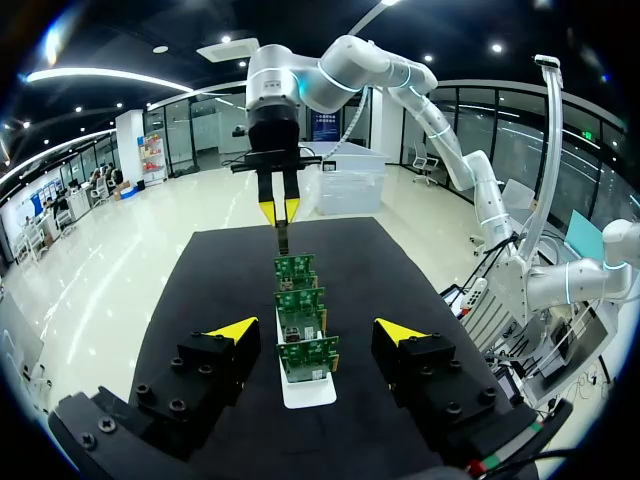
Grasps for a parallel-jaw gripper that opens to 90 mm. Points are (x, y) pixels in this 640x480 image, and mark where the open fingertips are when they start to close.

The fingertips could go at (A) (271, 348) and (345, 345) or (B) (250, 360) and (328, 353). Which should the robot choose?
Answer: A

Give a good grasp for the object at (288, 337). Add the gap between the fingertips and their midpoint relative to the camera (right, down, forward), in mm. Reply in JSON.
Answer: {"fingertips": [[269, 356], [345, 343]], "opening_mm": 87, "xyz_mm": [-16, 120, 213]}

